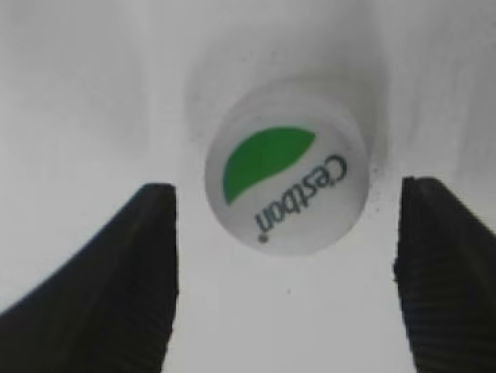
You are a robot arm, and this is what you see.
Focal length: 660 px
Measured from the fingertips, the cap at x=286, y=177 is 1.2 cm away.
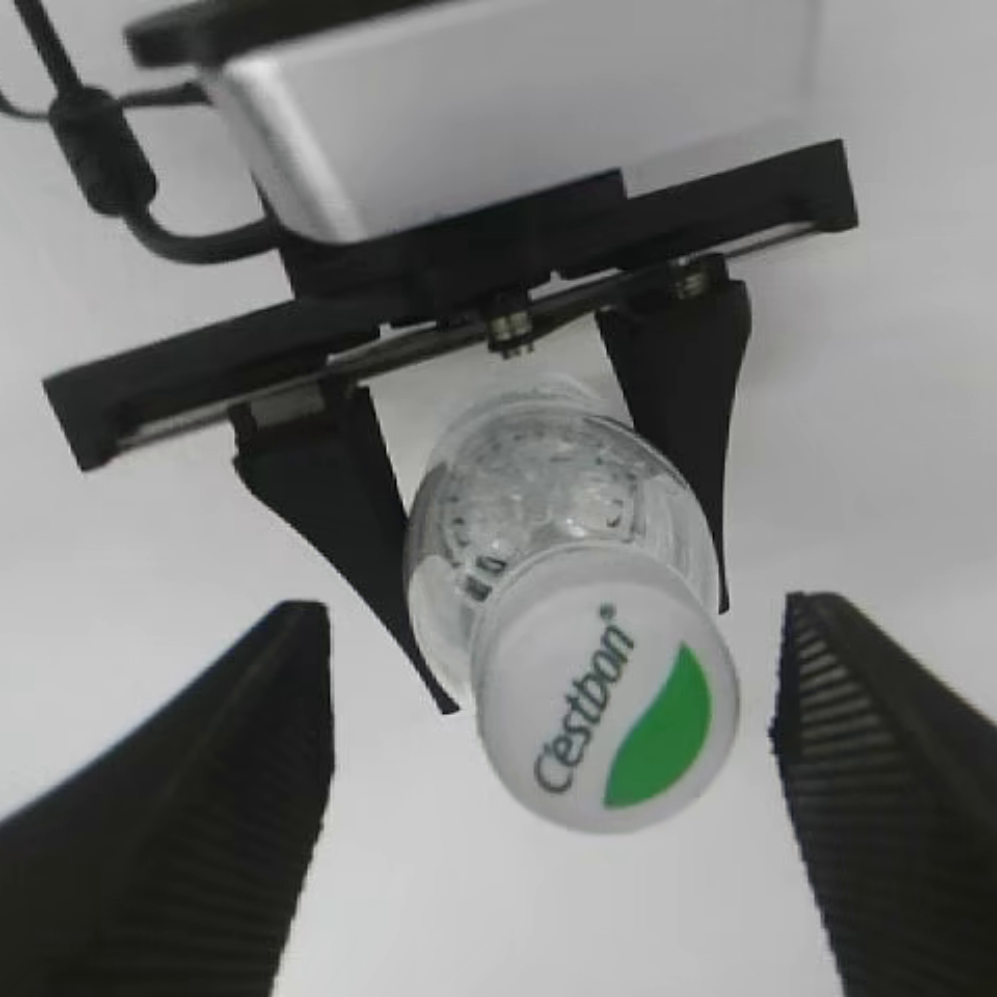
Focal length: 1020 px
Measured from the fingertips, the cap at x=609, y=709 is 0.7 cm away.
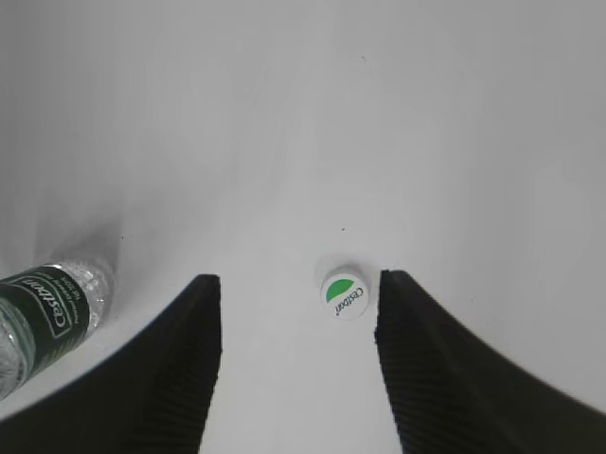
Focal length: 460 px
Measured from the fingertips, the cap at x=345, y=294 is 17.3 cm away.
